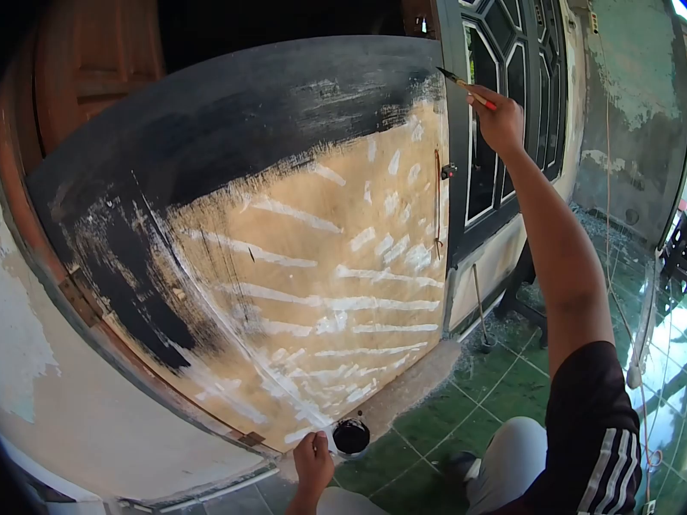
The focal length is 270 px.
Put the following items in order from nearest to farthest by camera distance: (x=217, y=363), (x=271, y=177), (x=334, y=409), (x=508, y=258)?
(x=271, y=177) < (x=217, y=363) < (x=334, y=409) < (x=508, y=258)

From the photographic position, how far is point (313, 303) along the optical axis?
0.554m

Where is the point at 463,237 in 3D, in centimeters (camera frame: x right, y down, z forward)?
(39.6, -6.7, 81.8)

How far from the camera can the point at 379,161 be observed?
1.584ft

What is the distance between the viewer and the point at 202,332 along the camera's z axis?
426mm

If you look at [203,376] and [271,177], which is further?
[203,376]

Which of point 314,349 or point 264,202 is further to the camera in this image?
point 314,349

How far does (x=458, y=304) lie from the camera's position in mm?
999

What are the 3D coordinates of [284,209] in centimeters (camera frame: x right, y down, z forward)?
(-9.7, -7.7, 42.0)

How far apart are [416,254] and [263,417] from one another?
63.1cm

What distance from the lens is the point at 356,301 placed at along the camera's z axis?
0.626 meters

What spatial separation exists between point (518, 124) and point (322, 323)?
565 millimetres

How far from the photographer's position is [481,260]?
0.929 meters

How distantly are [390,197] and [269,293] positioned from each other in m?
0.311

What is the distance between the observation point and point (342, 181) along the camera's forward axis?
45.7cm

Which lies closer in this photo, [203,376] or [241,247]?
[241,247]

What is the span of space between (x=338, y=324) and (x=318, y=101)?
486mm

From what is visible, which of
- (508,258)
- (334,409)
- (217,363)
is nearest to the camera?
(217,363)

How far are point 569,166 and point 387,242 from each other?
1923 millimetres

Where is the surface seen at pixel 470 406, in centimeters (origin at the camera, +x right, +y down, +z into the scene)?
(50.3, 60.6, 86.0)

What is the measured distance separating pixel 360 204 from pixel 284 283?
0.209 meters

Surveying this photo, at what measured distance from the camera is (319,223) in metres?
0.474

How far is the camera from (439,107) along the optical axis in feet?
1.631
